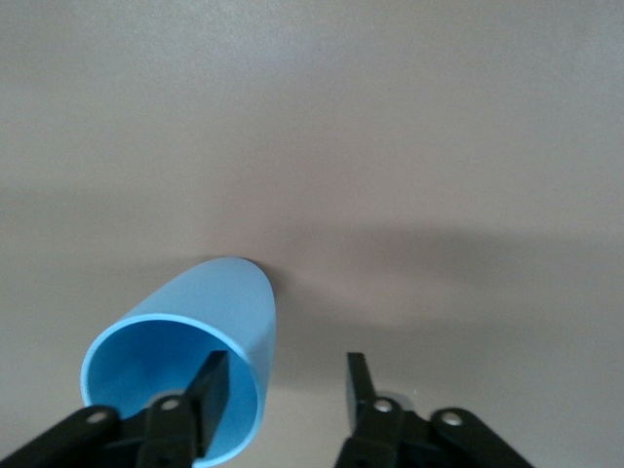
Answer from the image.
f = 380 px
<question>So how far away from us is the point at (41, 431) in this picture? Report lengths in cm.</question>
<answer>29.5 centimetres.</answer>
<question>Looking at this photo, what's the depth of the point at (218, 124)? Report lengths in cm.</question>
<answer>22.3 centimetres.</answer>
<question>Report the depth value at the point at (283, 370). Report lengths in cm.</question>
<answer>26.9 centimetres.</answer>
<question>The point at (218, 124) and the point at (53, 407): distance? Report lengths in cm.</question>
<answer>25.3 centimetres.</answer>
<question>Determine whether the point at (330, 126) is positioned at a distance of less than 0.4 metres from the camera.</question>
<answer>Yes.</answer>
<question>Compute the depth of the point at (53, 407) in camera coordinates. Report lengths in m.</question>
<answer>0.288 metres.</answer>
